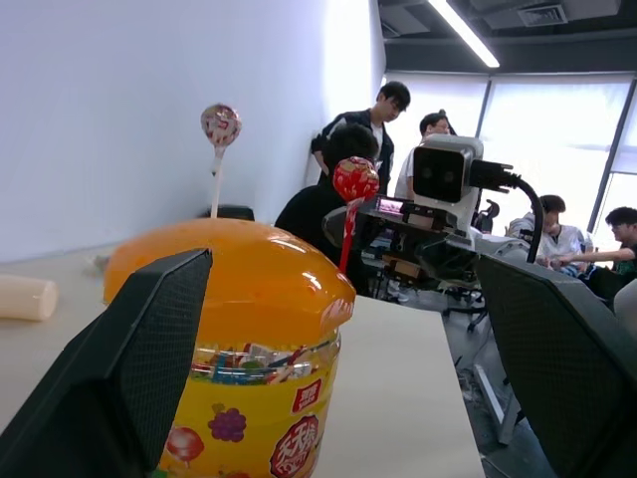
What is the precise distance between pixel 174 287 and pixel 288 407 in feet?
0.45

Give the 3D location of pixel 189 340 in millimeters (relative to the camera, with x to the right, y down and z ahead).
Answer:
(-28, 22, 85)

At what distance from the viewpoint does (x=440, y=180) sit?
278 mm

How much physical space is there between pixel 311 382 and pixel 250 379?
31 mm

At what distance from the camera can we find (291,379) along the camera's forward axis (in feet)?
0.62

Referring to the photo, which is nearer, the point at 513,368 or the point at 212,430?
the point at 513,368

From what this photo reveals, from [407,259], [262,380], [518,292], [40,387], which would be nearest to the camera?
[40,387]

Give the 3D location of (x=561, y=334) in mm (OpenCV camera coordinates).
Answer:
(43, 17, 70)

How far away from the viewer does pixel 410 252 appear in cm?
27.9

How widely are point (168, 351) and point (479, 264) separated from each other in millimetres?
77

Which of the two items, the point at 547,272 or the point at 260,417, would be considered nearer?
the point at 547,272

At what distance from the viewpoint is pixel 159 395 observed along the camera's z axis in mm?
70

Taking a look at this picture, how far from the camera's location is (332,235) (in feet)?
0.99

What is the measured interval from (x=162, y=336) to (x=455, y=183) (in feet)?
0.79

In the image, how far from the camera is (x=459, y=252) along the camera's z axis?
266 millimetres

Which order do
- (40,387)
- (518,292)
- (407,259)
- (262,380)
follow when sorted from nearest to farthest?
(40,387), (518,292), (262,380), (407,259)

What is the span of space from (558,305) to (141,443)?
7.6 cm

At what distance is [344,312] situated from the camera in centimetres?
20.1

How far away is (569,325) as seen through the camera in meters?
0.07

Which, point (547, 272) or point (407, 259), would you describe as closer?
point (547, 272)

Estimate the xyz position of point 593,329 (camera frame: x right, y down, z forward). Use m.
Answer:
(0.045, 0.015, 0.064)

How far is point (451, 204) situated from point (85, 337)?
0.27 metres

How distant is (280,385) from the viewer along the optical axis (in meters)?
0.19
